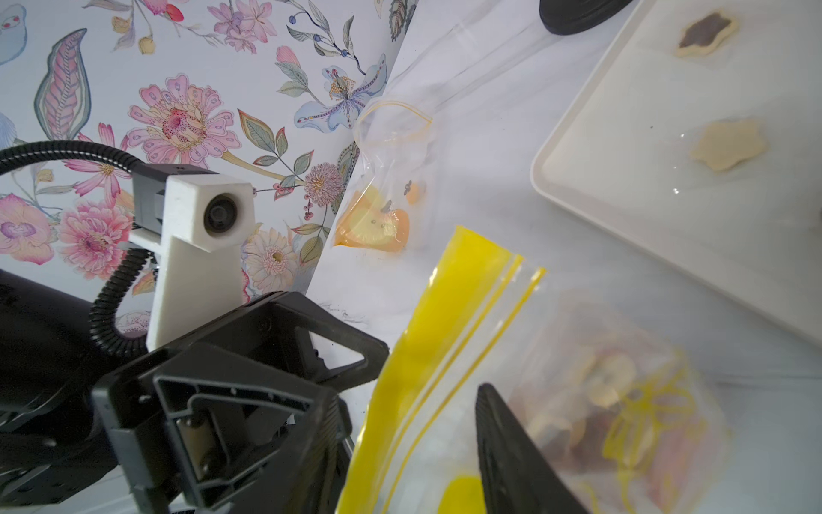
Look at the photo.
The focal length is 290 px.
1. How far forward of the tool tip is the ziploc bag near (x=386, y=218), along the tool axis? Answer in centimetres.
32 cm
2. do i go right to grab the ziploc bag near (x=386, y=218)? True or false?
false
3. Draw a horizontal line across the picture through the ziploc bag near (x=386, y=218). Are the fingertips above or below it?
below
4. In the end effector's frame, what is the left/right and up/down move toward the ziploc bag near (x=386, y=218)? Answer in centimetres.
2 cm to the left, then 6 cm down
